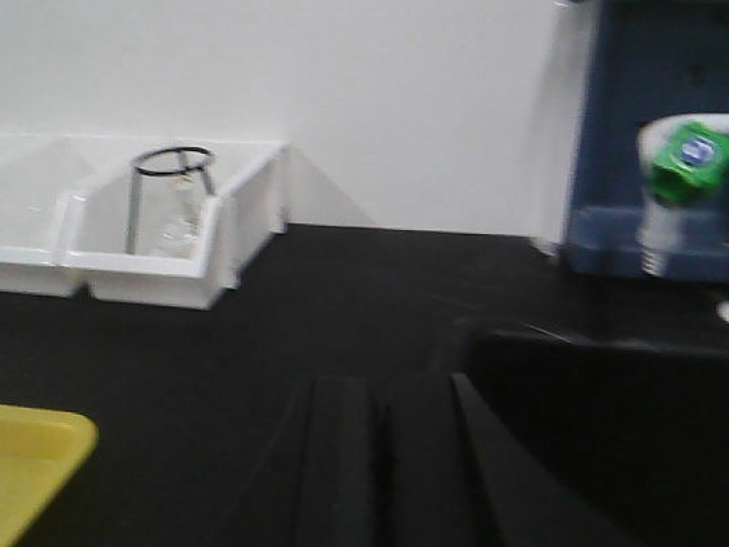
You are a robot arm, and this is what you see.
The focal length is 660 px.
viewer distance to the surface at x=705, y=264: 64.3 cm
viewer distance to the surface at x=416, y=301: 67.7 cm
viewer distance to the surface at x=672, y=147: 37.8 cm
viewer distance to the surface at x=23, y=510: 43.0 cm
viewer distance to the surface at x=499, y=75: 70.9 cm
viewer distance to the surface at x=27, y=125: 88.2 cm
